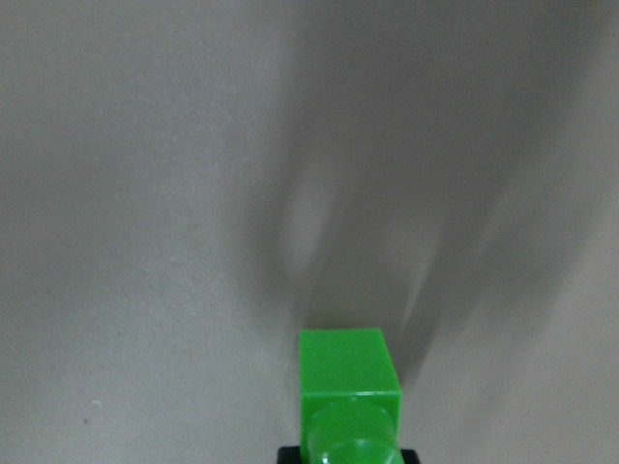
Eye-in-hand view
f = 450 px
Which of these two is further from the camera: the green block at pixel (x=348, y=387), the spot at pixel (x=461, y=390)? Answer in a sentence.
Between the spot at pixel (x=461, y=390) and the green block at pixel (x=348, y=387), the one that lies farther from the camera is the spot at pixel (x=461, y=390).
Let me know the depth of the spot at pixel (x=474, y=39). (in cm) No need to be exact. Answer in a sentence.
In this image, the depth of the spot at pixel (x=474, y=39) is roughly 14 centimetres.
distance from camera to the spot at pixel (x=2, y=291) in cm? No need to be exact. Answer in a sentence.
From where the picture was taken, the spot at pixel (x=2, y=291) is about 16 centimetres away.
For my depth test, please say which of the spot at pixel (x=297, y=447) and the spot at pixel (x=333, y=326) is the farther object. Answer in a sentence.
Checking the spot at pixel (x=297, y=447) against the spot at pixel (x=333, y=326), the farther from the camera turns out to be the spot at pixel (x=333, y=326).
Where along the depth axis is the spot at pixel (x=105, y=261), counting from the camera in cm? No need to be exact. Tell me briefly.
The depth of the spot at pixel (x=105, y=261) is 16 centimetres.
